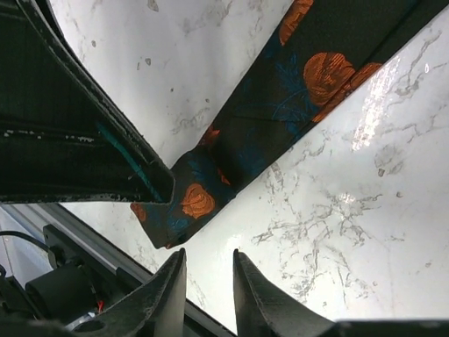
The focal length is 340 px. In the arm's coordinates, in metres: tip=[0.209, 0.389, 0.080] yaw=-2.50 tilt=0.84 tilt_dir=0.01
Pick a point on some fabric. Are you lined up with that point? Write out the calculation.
Fabric: pixel (326, 47)
Where the gripper would land, going straight down: (289, 212)
Error right in the image: about 0.020 m
Error up in the image: about 0.085 m
Image right, in the arm's axes = (cos(yaw), sin(yaw)) = (cos(-2.50), sin(-2.50)) = (-0.801, -0.598)
Image up, in the arm's axes = (-sin(yaw), cos(yaw)) = (0.598, -0.801)
Move = error right * image right + error up * image up = 0.020 * (-0.801, -0.598) + 0.085 * (0.598, -0.801) = (0.035, -0.080) m
Goal = tip + move = (0.209, 0.389) + (0.035, -0.080) = (0.244, 0.309) m
Distance to move = sqrt(0.035^2 + (-0.080)^2) = 0.087 m
Lined up (within 0.02 m)? 0.087 >= 0.02, so no
